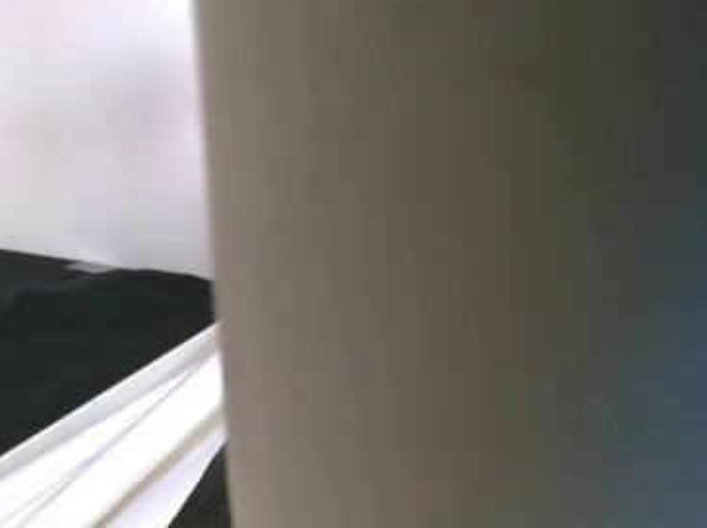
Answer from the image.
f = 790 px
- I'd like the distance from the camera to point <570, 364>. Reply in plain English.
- The camera sees point <570, 364> at a depth of 0.045 meters.
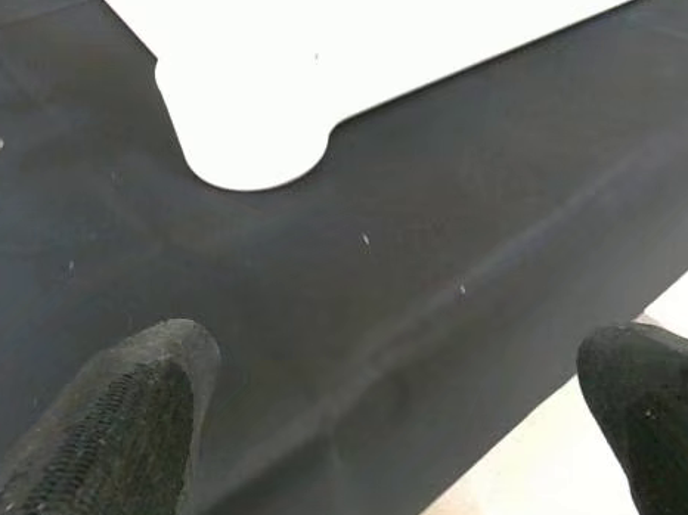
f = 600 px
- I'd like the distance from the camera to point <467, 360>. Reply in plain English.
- The camera sees point <467, 360> at a depth of 0.201 meters.
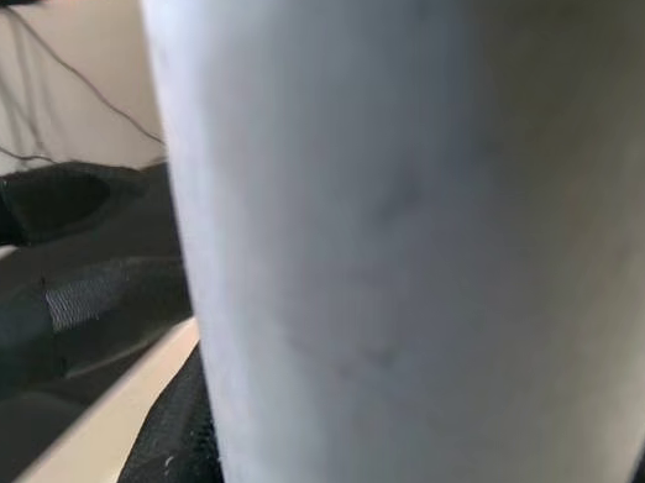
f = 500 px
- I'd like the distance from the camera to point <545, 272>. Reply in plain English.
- The camera sees point <545, 272> at a depth of 0.048 meters.
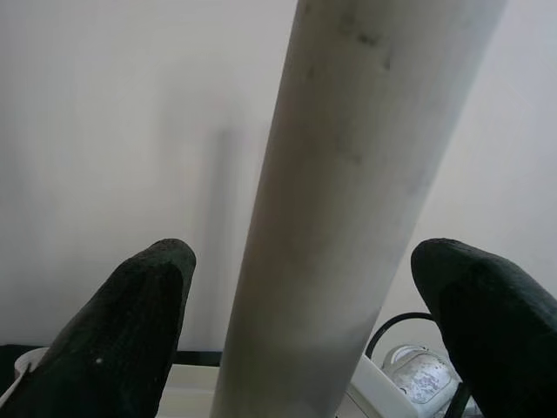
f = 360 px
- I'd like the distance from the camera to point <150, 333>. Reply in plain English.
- The camera sees point <150, 333> at a depth of 0.068 meters.
